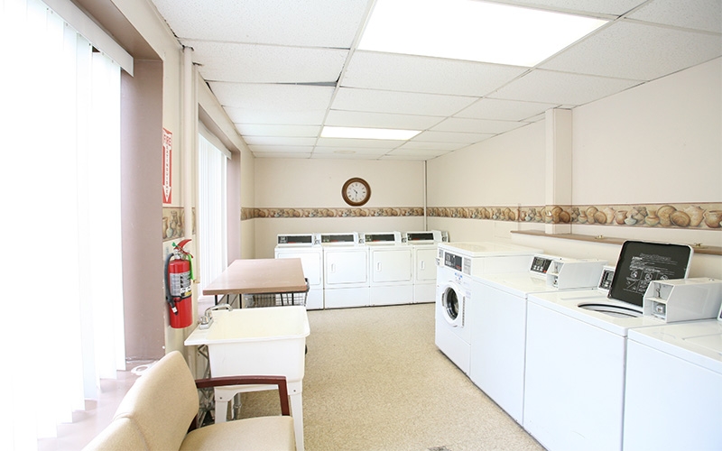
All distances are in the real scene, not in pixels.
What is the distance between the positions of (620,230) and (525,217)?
3.43ft

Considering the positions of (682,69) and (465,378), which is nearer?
(682,69)

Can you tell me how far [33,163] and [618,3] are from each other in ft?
7.75

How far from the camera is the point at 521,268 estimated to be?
2893 millimetres

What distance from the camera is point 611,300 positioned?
2.08 metres

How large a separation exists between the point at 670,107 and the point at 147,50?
313 centimetres

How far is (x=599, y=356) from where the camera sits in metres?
1.64

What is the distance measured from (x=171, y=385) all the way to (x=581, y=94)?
10.7ft

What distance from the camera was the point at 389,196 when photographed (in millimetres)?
5934

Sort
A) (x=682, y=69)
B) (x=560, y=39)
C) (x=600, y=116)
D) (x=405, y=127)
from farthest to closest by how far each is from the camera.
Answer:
1. (x=405, y=127)
2. (x=600, y=116)
3. (x=682, y=69)
4. (x=560, y=39)

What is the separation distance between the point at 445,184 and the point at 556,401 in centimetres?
382

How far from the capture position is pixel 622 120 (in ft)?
8.32

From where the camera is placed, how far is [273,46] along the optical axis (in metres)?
1.82

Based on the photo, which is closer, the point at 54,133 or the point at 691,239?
the point at 54,133

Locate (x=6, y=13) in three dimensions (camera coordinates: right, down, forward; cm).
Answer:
(-105, -63, 97)

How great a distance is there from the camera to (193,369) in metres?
2.05

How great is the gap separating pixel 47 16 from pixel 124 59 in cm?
37

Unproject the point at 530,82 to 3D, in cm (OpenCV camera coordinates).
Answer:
(120, -102, 234)

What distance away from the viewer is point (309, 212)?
5.66m

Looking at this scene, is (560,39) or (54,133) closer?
(54,133)

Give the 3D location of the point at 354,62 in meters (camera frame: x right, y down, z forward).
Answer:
(-0.04, -1.00, 2.02)

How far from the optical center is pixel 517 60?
2027mm

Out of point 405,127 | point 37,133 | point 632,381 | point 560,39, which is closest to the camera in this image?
point 37,133
